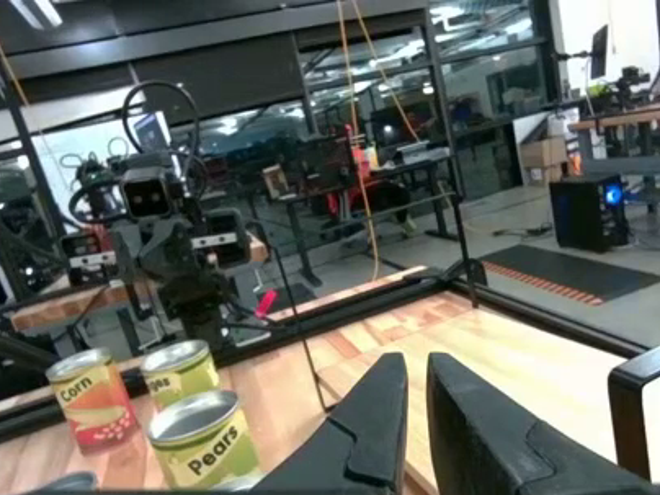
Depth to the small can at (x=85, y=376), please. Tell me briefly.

55.6 centimetres.

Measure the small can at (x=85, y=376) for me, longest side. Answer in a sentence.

It's about 10.6 centimetres long.

